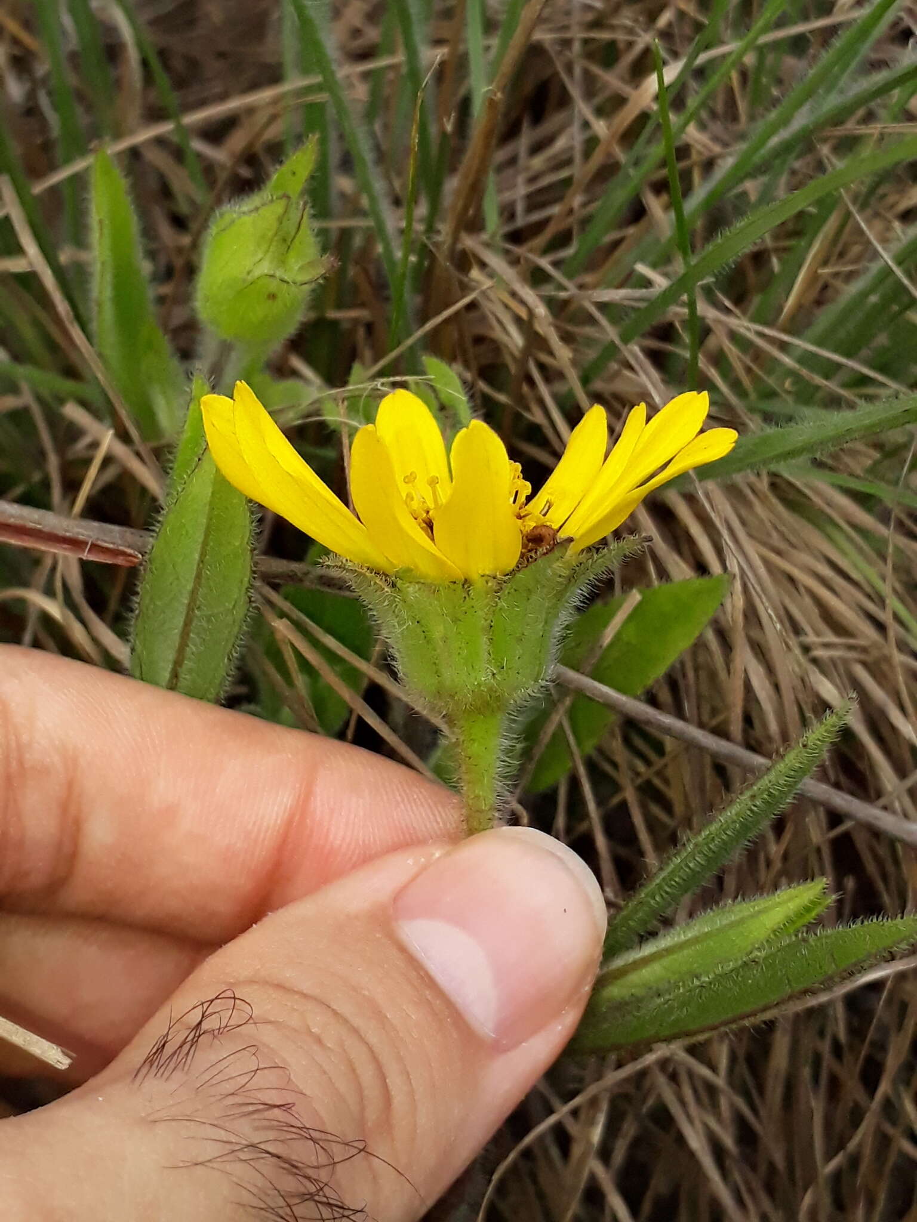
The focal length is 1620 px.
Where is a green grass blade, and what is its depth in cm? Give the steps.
Position in the image: (677, 220)
Endpoints: (655, 42), (695, 389)
Size in the image = √((695 - 655)² + (389 - 42)²) = 349 px
Physical size ≈ 3.6 cm
Distance = focal length × physical size / size in the image = 1620 × 3.6 / 349 = 16.7 cm
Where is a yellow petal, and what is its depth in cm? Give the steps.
Position in the image: (282, 475)
Endpoints: (203, 397), (389, 571)
Size in the image = √((389 - 203)² + (571 - 397)²) = 255 px
Physical size ≈ 2.2 cm
Distance = focal length × physical size / size in the image = 1620 × 2.2 / 255 = 14.0 cm
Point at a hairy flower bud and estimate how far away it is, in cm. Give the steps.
Position in the image: (263, 259)
Endpoints: (236, 342), (310, 139)
Size in the image = √((310 - 236)² + (342 - 139)²) = 216 px
Physical size ≈ 2.3 cm
Distance = focal length × physical size / size in the image = 1620 × 2.3 / 216 = 17.2 cm
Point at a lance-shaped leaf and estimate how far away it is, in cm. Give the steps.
Position in the image: (194, 577)
Endpoints: (185, 694), (205, 386)
Size in the image = √((205 - 185)² + (694 - 386)²) = 309 px
Physical size ≈ 3.1 cm
Distance = focal length × physical size / size in the image = 1620 × 3.1 / 309 = 16.3 cm
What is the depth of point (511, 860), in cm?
15.3
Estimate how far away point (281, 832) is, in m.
0.178
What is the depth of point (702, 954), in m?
0.145
